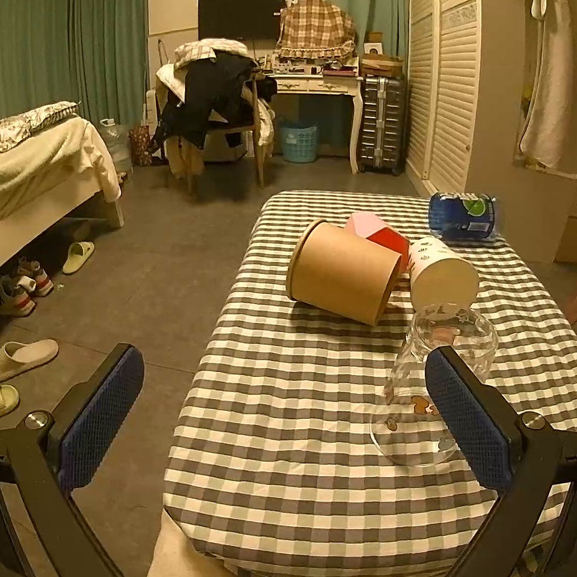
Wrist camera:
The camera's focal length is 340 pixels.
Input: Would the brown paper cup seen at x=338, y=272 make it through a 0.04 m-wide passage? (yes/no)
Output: no
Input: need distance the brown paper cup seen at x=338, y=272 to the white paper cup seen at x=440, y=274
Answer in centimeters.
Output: 10.0 cm
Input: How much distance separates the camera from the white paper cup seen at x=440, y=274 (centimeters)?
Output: 29.9 cm
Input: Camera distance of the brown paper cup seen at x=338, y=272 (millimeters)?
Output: 294 mm
